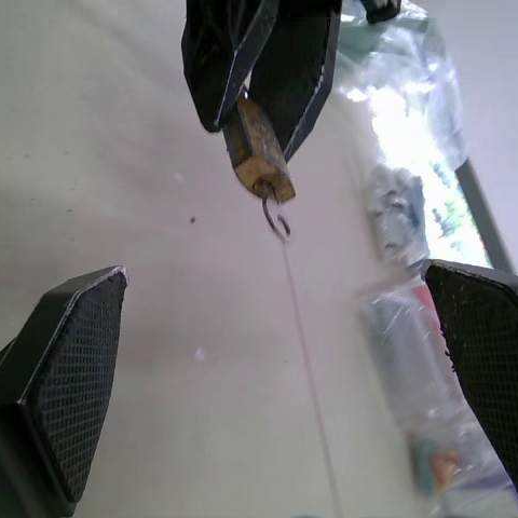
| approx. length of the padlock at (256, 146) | 3 cm |
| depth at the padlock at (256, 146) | 11 cm |
